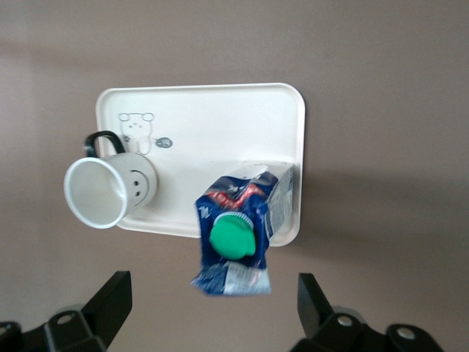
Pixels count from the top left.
Please give the horizontal and the vertical move that line up the jaws with the thin black handle. In millimetres, please.
Left by 178 millimeters, up by 73 millimeters
Give the vertical distance between the gripper's pointing direction and the tray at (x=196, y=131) in the hand-mounted camera view. In millimetres, please.
Up by 96 millimeters
What distance is the green cap from the robot's fingertips (millimetres)?
45 millimeters
Estimate the sideways and vertical offset of the cup from the gripper's line of sight. In millimetres, please.
Left by 183 millimeters, up by 12 millimeters
How far to go forward till I'm level with the tray (millimetres)?
252 millimeters
L/R offset to the tray from the tips (millimetres)?
Left by 44 millimeters
What is the forward (approach-axis) distance from the jaw tips to the thin black handle (millimetres)?
216 millimeters
